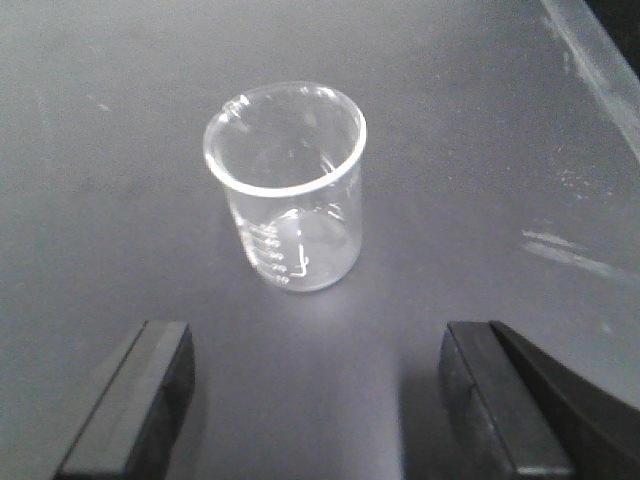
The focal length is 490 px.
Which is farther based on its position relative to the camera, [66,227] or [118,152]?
[118,152]

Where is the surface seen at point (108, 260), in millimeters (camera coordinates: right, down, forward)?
(-81, 15, 191)

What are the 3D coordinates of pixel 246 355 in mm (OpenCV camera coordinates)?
(-23, 44, 161)

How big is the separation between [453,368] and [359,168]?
8.6 centimetres

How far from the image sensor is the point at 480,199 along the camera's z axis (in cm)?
19.5

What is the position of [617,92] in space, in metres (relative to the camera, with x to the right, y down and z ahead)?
(0.134, -0.058, 0.225)

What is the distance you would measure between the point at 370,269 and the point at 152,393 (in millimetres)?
102

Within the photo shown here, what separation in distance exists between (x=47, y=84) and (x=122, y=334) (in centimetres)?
16.7

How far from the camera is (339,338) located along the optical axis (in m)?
0.162

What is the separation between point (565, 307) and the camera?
16.3cm

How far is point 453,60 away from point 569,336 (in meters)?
0.151

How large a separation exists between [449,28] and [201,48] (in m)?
0.136

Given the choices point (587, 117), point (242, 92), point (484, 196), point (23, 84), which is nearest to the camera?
point (484, 196)

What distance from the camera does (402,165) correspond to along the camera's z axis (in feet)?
0.688

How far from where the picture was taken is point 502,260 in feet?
0.578

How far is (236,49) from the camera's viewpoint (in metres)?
0.274

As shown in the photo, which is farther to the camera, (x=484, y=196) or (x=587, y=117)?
(x=587, y=117)

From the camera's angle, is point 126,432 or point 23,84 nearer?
point 126,432

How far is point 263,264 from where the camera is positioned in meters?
0.165

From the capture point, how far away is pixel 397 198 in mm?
199

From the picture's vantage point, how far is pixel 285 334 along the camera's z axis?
165 millimetres

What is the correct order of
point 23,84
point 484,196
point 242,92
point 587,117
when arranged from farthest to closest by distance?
point 23,84
point 242,92
point 587,117
point 484,196

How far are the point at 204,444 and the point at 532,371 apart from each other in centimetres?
9.7
